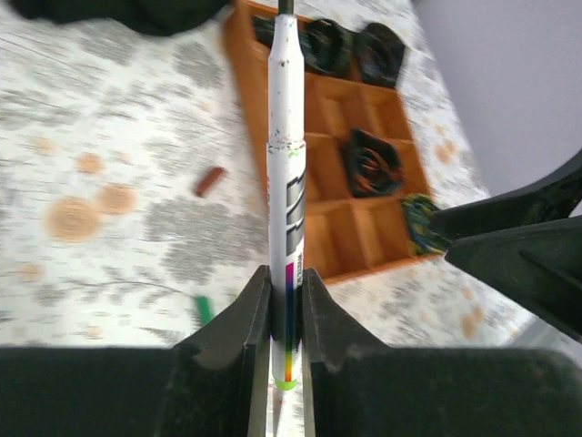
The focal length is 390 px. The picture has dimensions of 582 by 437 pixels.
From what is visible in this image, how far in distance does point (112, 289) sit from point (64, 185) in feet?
0.324

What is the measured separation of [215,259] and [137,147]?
0.134 m

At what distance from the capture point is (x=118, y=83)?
0.390m

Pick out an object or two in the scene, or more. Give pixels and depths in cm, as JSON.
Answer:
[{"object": "white pen", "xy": [286, 164], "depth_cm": 9.8}]

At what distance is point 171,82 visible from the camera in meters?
0.426

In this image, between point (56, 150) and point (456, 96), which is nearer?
point (56, 150)

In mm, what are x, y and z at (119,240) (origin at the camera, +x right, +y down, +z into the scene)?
(-152, 20, 347)

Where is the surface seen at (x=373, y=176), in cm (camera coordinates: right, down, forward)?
(10.4, -5.3, 49.5)

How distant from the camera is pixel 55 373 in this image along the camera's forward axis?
1.27 inches

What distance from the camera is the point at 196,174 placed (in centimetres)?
41.1

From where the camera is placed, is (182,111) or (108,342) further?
(182,111)

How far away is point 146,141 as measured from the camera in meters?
0.390

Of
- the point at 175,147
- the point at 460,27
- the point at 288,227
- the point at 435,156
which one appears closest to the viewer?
the point at 288,227

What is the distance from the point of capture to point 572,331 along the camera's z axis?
0.645 feet

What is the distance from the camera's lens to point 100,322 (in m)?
0.320

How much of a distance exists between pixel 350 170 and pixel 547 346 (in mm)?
581

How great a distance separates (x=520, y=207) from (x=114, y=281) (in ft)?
1.046

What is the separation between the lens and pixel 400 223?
0.510m
